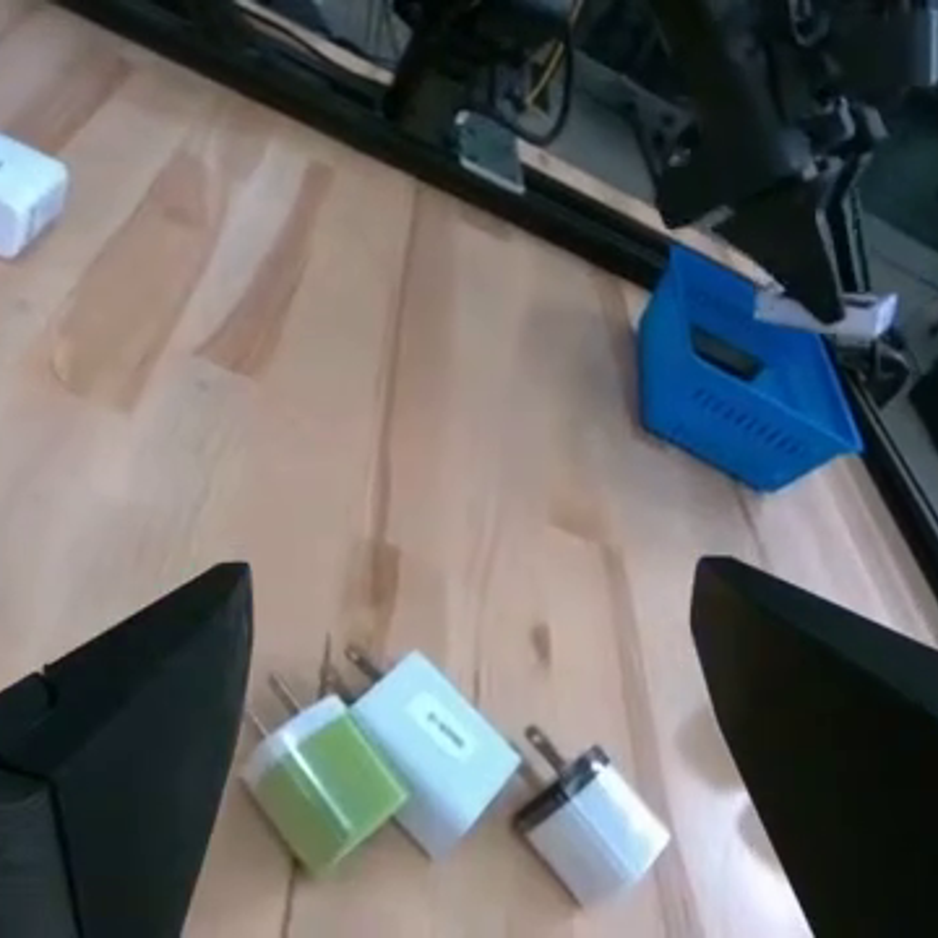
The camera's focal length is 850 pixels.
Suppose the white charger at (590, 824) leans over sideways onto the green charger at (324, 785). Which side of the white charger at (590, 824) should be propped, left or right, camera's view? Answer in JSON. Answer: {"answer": "left"}
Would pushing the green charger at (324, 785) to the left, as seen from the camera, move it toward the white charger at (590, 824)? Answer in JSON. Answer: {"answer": "no"}
